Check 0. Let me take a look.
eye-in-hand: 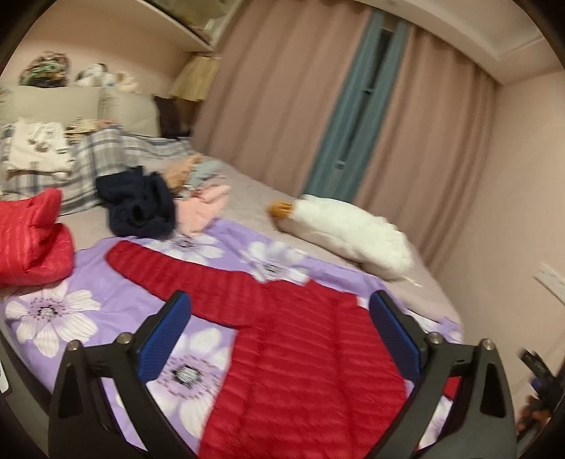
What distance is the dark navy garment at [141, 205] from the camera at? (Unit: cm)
55.7
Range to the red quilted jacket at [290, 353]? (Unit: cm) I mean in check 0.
37.4
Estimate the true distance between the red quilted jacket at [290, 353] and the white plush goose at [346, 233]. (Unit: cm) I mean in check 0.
49.7
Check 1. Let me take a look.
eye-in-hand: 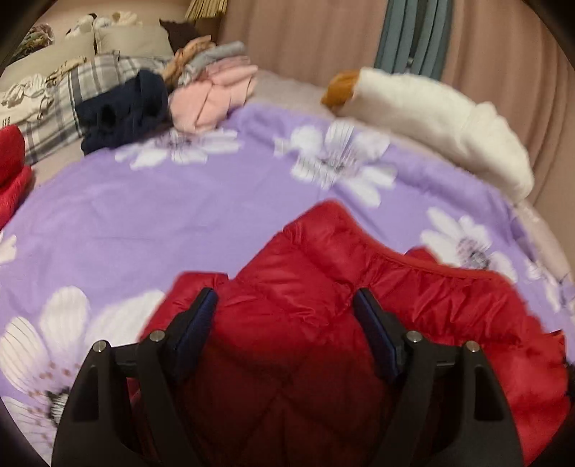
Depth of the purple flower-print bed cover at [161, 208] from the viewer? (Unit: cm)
21.1
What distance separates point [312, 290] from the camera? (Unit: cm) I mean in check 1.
12.6
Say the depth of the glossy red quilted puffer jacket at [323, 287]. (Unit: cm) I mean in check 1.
12.9
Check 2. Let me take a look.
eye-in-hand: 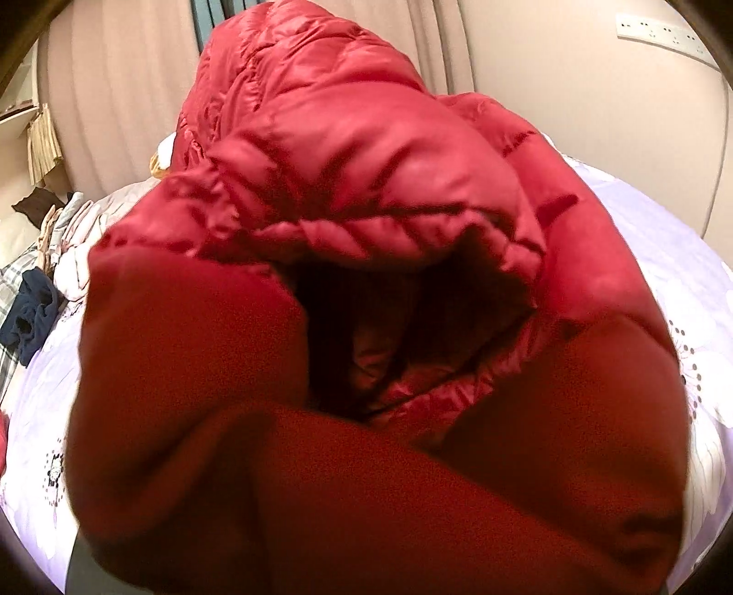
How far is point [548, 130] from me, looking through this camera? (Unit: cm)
77.0
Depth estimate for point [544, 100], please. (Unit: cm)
70.3
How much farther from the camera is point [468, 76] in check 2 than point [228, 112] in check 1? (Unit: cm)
55.7
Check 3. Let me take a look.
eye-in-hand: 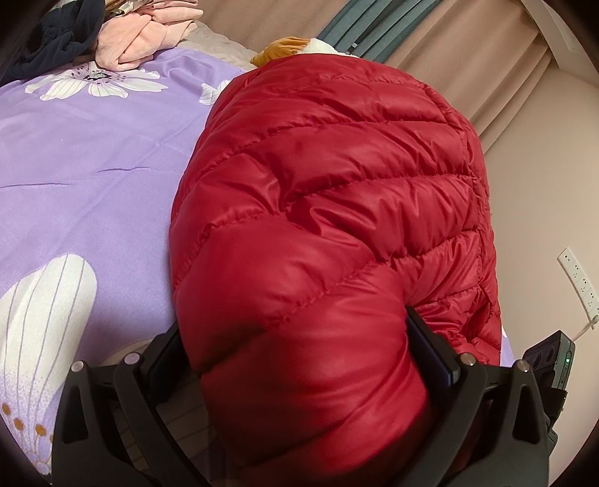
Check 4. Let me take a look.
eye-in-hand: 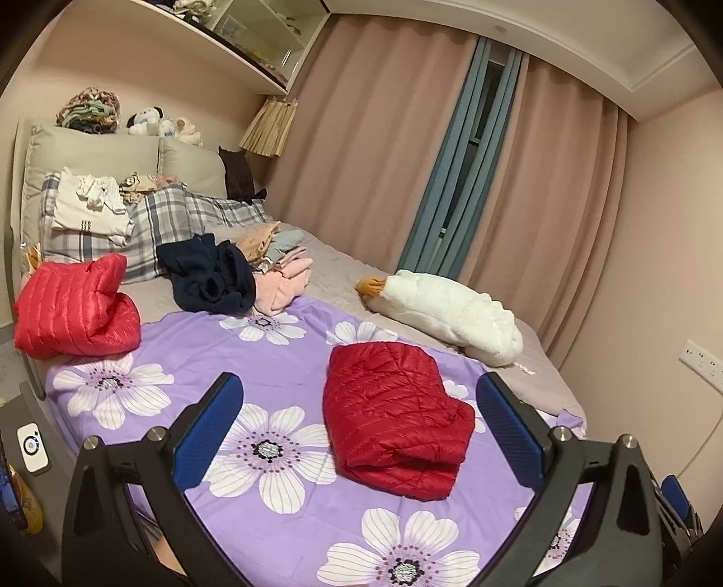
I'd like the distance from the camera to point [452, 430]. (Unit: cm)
41.2
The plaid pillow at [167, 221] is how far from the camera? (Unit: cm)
76.8
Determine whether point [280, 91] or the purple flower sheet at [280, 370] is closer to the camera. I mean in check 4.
purple flower sheet at [280, 370]
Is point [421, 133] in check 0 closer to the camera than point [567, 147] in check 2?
no
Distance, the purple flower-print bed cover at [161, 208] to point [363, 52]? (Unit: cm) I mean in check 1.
115.5
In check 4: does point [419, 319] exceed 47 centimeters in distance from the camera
yes
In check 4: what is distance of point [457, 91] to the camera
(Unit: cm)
124.1
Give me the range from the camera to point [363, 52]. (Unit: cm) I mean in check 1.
76.6
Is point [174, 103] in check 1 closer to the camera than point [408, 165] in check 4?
yes
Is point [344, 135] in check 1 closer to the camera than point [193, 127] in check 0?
yes
